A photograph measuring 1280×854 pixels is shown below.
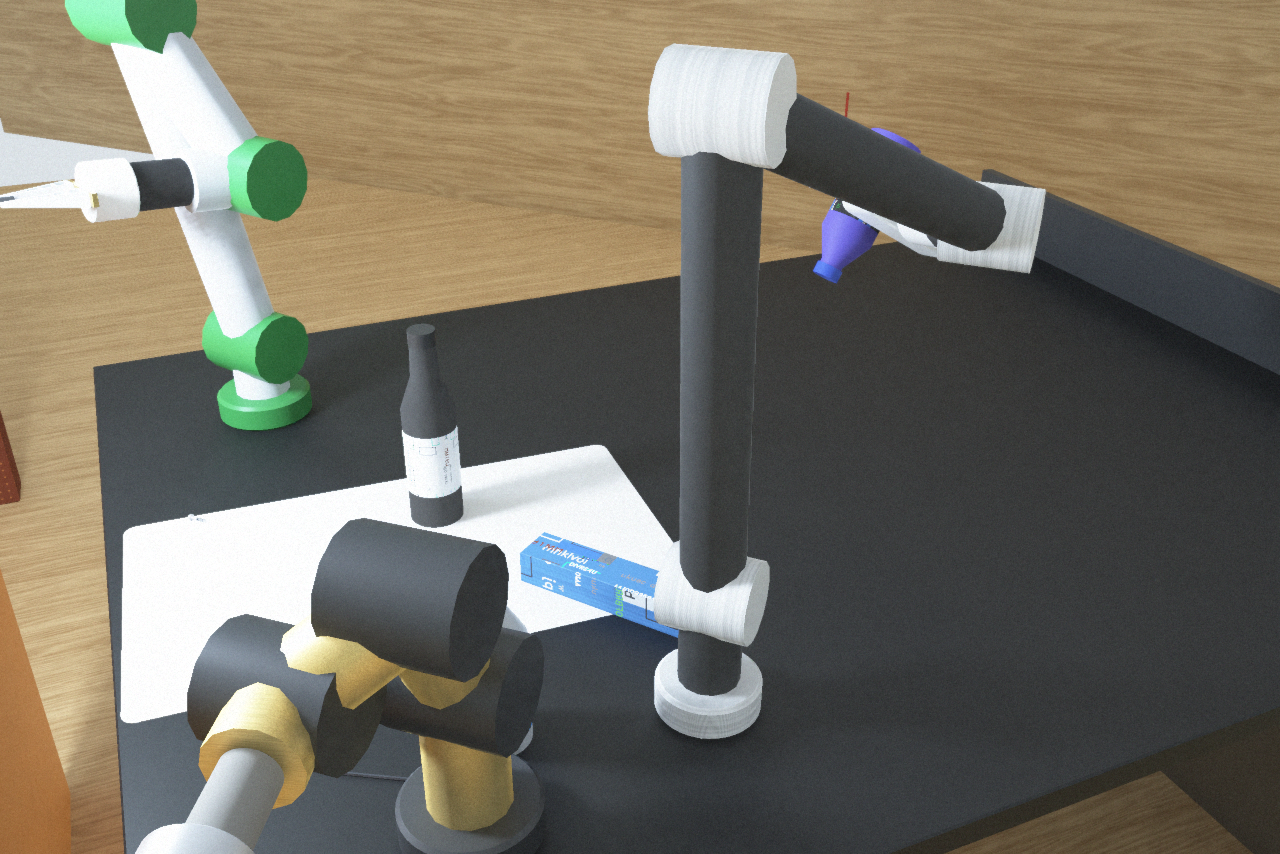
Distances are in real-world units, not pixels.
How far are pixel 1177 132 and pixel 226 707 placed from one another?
145.96 inches

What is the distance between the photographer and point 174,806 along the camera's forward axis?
95.9cm

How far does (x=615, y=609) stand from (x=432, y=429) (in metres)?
0.281

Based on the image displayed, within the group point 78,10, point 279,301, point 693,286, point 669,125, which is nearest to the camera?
point 669,125

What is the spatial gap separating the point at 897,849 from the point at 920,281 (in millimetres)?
1246

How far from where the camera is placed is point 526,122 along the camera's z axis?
4585 mm

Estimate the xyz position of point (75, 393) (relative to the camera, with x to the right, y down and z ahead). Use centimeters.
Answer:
(-159.1, -9.4, 329.7)

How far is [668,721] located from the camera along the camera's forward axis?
1.039m

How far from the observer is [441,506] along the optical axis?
1.310 m

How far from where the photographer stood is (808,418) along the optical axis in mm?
1558

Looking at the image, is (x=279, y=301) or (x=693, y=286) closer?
(x=693, y=286)

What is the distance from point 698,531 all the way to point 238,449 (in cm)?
76.7

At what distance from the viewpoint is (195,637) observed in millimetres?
1149

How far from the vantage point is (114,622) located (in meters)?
1.169

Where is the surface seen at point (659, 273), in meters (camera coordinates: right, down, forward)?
(0.069, -0.544, 4.142)

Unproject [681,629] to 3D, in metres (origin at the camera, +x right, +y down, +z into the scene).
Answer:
(0.036, 0.175, 1.011)

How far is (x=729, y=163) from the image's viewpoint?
781 mm

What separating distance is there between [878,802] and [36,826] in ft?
4.168

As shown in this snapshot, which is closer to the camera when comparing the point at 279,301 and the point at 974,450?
the point at 974,450

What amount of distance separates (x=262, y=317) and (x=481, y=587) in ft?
2.770

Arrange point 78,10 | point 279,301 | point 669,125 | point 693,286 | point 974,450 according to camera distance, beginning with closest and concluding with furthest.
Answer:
point 669,125 → point 693,286 → point 78,10 → point 974,450 → point 279,301

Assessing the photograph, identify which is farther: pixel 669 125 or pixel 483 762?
pixel 483 762

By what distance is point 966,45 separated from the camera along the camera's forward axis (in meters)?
3.823
